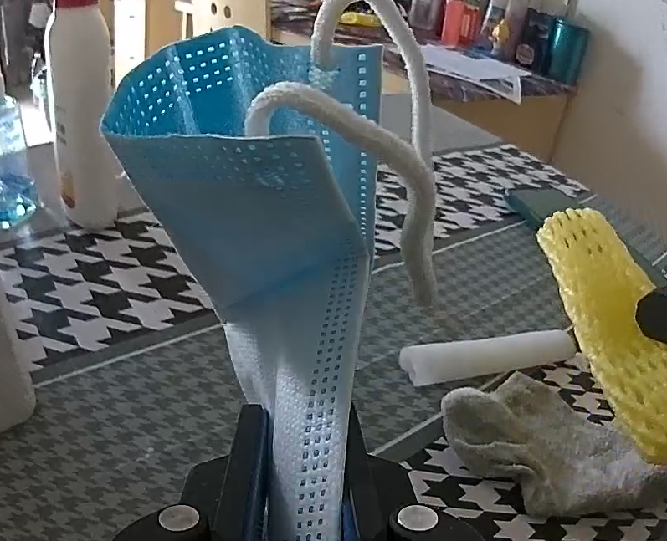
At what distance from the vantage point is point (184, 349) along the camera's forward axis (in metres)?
0.248

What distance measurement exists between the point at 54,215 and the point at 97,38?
0.436 ft

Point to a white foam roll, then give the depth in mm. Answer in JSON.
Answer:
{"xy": [484, 354], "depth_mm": 265}

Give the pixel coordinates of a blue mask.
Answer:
(244, 190)

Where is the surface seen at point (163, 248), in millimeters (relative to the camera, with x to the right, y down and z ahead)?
(-106, -14, 311)

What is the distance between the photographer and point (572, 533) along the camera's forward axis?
0.191 meters

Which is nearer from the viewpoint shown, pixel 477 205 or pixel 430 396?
pixel 430 396

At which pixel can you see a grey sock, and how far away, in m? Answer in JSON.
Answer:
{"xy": [533, 447], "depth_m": 0.218}

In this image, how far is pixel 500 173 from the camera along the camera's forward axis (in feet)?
1.645

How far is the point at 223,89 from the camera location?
133 mm

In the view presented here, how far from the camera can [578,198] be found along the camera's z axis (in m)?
0.494

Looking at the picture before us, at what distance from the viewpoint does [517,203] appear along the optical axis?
42.6 centimetres

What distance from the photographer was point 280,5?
123.4 centimetres

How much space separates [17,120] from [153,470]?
0.244m

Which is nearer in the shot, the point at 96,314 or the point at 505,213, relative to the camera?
the point at 96,314

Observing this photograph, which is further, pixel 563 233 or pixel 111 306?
pixel 111 306

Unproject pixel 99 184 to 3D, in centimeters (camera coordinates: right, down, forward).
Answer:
(-14.8, -5.6, 30.1)

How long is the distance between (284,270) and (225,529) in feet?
0.211

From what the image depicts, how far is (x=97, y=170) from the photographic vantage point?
29.4cm

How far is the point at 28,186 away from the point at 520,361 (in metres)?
0.336
